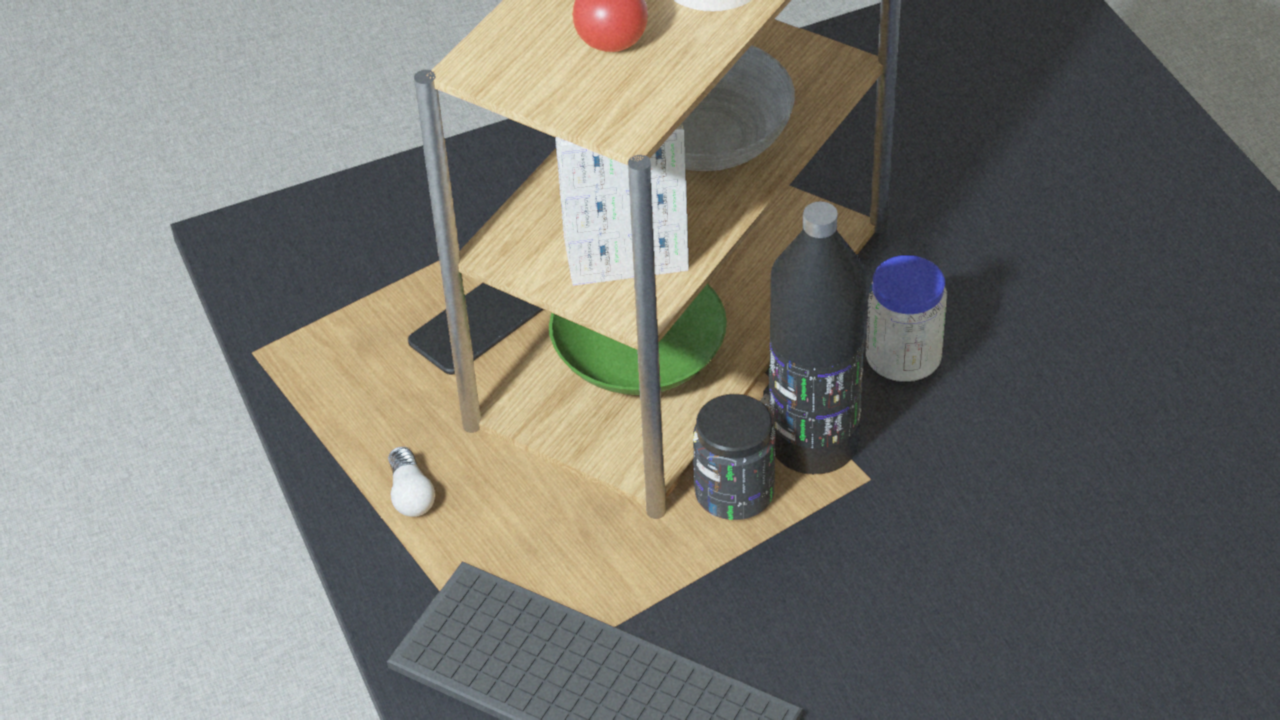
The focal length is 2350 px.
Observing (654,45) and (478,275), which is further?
(478,275)

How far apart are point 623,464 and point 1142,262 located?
0.607 metres

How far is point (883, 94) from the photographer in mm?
2370

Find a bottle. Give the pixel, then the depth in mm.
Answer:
[817,346], 2155 mm

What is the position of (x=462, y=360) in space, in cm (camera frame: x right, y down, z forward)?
(-17.1, 0.0, 226.4)

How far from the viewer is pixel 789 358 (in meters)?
2.181

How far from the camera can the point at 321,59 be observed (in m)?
3.881

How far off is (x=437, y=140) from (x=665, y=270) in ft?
0.816

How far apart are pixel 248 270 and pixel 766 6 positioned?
0.727 metres

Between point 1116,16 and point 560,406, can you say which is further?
point 1116,16

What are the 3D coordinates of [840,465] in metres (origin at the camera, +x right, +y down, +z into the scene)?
(0.196, 0.103, 2.291)

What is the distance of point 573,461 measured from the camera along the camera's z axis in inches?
90.61

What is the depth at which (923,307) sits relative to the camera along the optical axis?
2290mm

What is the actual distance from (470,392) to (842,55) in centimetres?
50.3

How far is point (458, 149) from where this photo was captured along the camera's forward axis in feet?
8.621

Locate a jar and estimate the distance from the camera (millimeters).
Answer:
[734, 457], 2185 millimeters

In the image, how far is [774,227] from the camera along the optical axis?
2512 millimetres

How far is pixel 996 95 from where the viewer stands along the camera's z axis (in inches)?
104.59

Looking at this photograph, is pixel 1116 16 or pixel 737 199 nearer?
pixel 737 199
